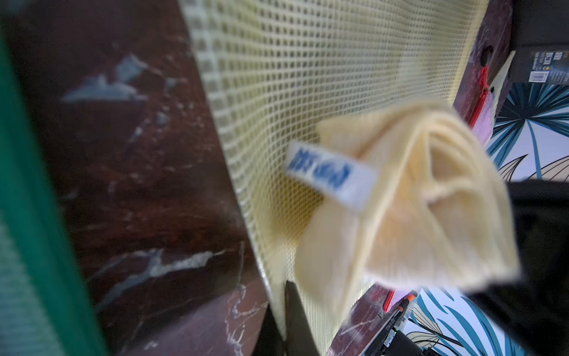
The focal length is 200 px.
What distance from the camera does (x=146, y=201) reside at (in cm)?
5.8

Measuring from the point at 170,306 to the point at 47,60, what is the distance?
0.076 meters

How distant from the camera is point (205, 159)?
2.56 inches

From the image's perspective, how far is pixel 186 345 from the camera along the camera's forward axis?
86 millimetres

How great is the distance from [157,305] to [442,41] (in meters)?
0.218

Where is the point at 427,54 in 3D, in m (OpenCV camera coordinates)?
(0.094, -0.075, 0.130)

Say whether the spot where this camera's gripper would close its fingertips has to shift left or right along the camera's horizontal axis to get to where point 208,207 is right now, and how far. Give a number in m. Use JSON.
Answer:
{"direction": "left", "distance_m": 0.027}

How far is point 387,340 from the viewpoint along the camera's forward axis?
424 millimetres

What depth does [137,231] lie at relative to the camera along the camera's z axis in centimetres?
5.9

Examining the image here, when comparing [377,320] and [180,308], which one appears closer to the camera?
[180,308]

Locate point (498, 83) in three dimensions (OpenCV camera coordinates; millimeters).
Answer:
(325, -133, 299)

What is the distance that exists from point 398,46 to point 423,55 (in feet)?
0.132

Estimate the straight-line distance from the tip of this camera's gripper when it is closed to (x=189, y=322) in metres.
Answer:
0.042

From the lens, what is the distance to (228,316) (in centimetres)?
9.7

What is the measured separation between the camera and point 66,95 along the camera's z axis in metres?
0.042

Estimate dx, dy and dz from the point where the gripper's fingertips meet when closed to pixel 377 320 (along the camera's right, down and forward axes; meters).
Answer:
(0.170, 0.191, 0.263)

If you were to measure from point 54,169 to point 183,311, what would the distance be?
0.208 feet

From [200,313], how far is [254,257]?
0.030 m

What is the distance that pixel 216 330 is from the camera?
95 mm

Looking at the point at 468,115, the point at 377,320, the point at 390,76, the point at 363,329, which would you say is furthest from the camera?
the point at 377,320

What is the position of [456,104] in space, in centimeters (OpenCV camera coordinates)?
(19.2, -7.5, 21.9)

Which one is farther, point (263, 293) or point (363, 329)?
point (363, 329)

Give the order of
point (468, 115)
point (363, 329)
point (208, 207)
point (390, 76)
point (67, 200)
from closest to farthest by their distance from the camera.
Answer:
1. point (67, 200)
2. point (208, 207)
3. point (390, 76)
4. point (468, 115)
5. point (363, 329)

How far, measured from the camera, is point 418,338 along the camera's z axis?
0.697 m

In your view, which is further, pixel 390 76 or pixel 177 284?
pixel 390 76

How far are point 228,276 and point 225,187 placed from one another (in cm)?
4.1

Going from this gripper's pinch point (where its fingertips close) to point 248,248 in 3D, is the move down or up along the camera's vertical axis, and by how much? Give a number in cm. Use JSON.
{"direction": "up", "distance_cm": 2.0}
